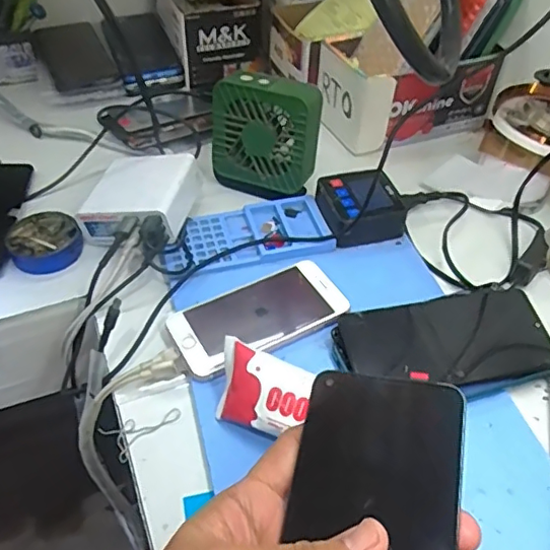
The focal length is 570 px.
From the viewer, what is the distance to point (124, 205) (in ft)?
1.60

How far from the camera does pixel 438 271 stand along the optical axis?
20.03 inches

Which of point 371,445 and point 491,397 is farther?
point 491,397

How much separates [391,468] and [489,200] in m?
0.38

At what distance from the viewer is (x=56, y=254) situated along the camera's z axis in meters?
0.49

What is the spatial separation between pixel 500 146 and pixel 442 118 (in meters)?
0.11

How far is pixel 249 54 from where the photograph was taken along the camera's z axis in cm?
72.0

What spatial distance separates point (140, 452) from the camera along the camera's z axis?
379 millimetres

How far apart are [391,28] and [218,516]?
364 mm

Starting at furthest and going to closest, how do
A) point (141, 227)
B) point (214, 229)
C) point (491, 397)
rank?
1. point (214, 229)
2. point (141, 227)
3. point (491, 397)

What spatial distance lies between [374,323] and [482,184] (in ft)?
0.73

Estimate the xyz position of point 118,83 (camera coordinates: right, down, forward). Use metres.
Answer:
(-0.189, -0.231, 0.683)

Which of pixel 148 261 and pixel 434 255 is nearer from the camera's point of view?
pixel 148 261

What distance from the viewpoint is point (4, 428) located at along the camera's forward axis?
3.952 feet

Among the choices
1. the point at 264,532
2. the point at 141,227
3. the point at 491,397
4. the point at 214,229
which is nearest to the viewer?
the point at 264,532

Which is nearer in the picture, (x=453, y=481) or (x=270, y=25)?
(x=453, y=481)

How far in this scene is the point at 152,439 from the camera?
15.13 inches

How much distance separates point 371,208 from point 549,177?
19.9 centimetres

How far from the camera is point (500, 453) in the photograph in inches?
15.05

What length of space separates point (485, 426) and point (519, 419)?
0.03m

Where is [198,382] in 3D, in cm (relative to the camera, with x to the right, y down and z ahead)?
(-5.5, 7.6, 40.4)

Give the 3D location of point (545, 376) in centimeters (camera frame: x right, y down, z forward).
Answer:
(20.3, 7.7, 42.6)

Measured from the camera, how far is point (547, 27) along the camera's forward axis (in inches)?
23.73
